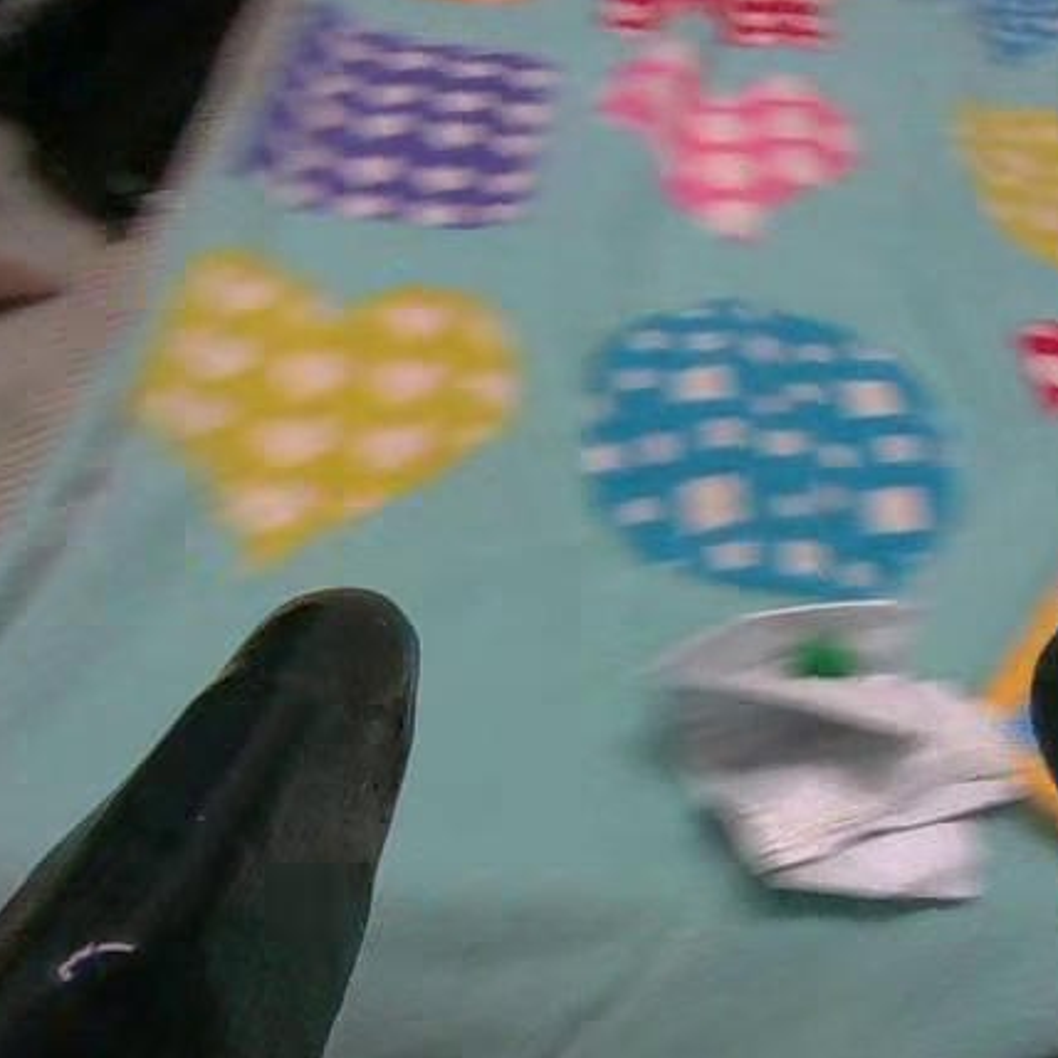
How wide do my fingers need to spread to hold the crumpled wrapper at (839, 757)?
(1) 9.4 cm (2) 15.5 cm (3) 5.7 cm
1
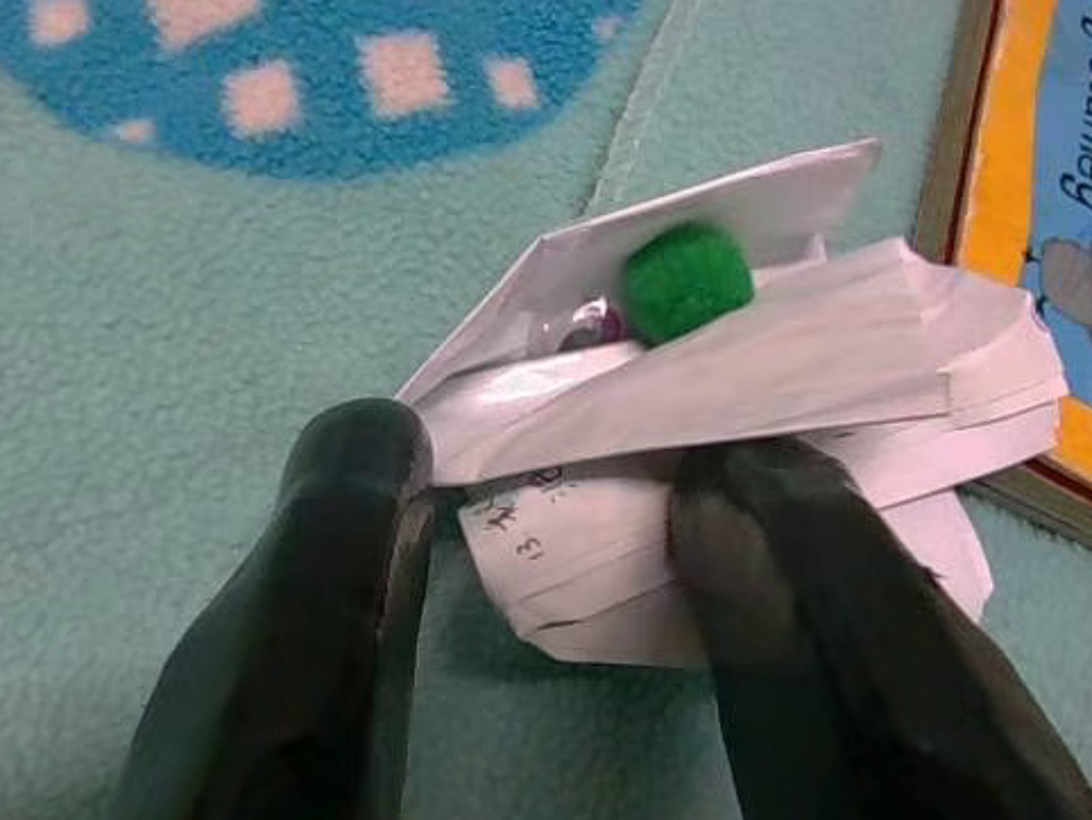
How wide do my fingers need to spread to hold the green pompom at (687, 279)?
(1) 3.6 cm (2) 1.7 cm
2
